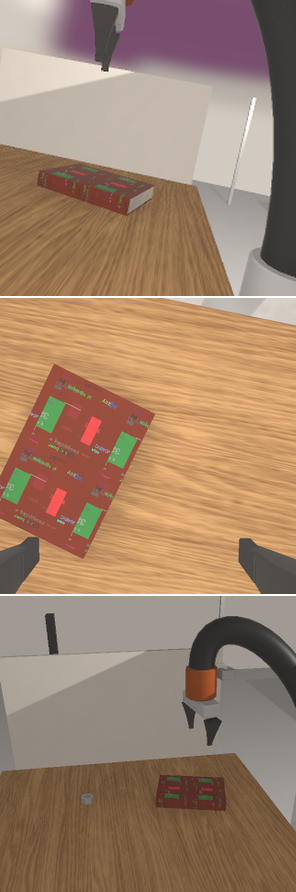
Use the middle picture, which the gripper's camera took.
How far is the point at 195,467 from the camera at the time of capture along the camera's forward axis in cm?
39.1

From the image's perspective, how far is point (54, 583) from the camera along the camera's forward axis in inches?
15.55

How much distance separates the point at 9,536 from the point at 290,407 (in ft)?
1.360

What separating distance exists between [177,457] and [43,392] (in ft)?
0.619

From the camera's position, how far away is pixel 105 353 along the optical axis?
1.266ft

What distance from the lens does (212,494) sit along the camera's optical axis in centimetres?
39.2

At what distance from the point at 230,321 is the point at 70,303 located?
0.700 feet

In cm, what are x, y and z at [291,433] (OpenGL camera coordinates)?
(19.0, 1.7, -39.0)

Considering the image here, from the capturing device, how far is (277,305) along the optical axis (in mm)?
866

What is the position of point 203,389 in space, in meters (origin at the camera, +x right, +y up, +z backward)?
(0.073, 0.075, -0.388)

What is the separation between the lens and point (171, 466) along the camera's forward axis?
1.282 ft

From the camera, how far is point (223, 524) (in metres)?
0.393

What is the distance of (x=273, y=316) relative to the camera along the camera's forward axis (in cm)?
94.0

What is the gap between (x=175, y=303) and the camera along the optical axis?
0.384 m

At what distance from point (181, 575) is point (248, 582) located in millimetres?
90

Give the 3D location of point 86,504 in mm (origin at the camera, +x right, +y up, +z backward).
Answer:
(-76, -73, -361)
